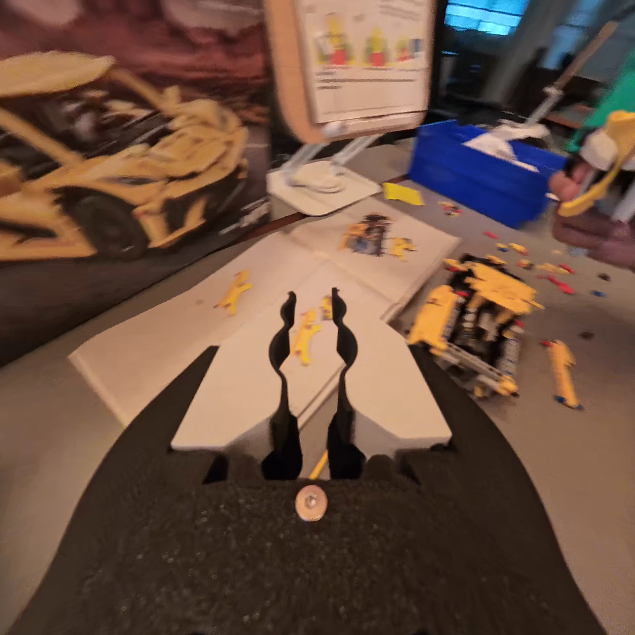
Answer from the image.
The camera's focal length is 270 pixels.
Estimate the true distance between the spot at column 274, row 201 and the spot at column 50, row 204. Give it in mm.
321 millimeters
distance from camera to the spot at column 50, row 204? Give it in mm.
194 millimeters
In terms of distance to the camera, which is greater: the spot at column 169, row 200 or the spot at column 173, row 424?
the spot at column 169, row 200
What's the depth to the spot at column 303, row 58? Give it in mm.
303 millimeters
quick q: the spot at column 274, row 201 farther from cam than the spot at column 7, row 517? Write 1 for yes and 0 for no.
1
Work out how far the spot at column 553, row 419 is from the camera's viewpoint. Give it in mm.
269 millimeters
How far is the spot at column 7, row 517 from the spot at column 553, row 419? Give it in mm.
441 millimeters
